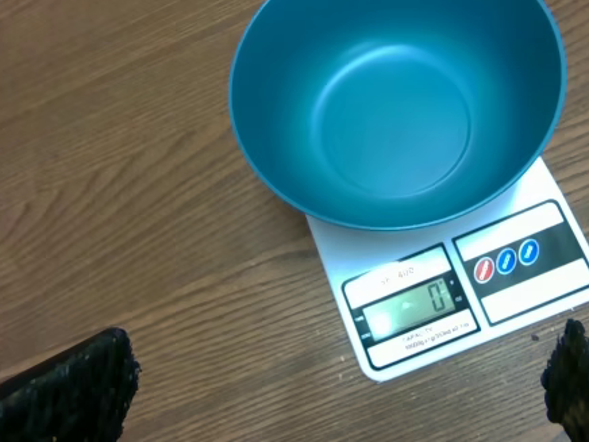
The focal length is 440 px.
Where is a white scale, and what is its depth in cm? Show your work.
Pixel: (443, 285)
Endpoints: (336, 303), (572, 216)
Apparent span = sqrt((572 - 336)**2 + (303 - 216)**2) = 252 px
Physical span ~ 15.2 cm
Distance from the camera = focal length * physical span / apparent span = 440 * 15.2 / 252 = 26.5 cm
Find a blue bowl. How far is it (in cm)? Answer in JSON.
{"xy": [400, 68], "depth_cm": 29.1}
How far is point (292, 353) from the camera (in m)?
0.28
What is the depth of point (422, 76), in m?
0.29
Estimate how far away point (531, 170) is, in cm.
27.5
